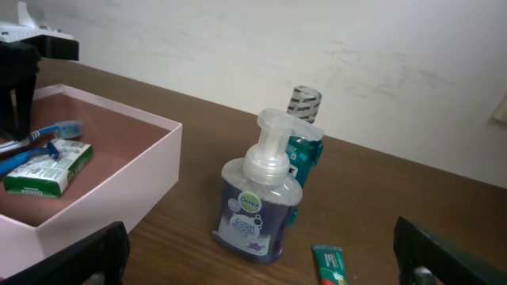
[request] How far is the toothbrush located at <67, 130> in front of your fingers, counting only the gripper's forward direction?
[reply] About 25.5 centimetres
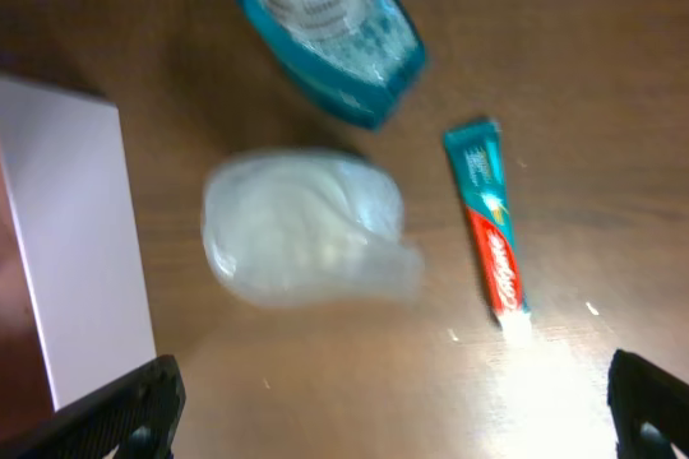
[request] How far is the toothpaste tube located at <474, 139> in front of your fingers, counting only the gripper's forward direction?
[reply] About 18.8 centimetres
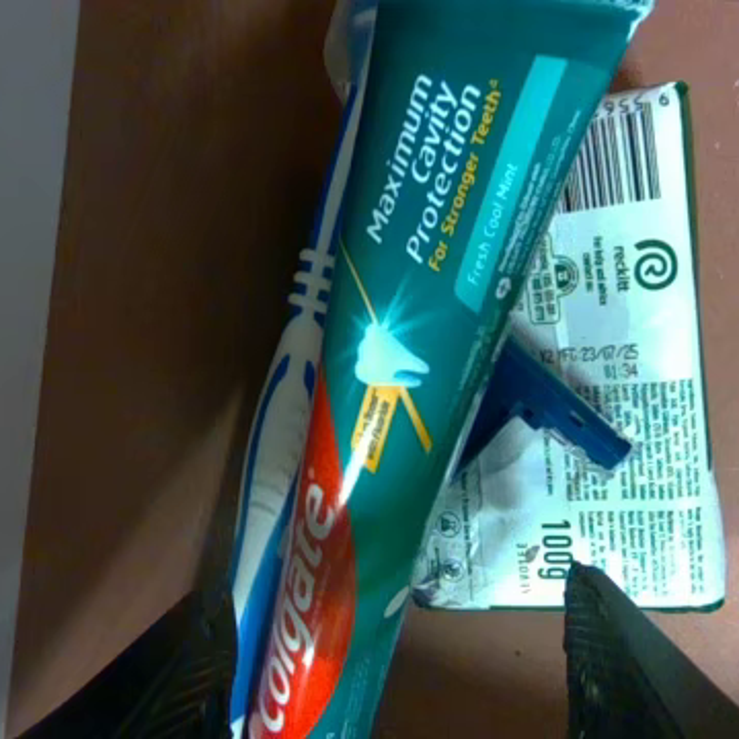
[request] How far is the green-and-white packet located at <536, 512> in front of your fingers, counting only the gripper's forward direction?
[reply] About 2.2 centimetres
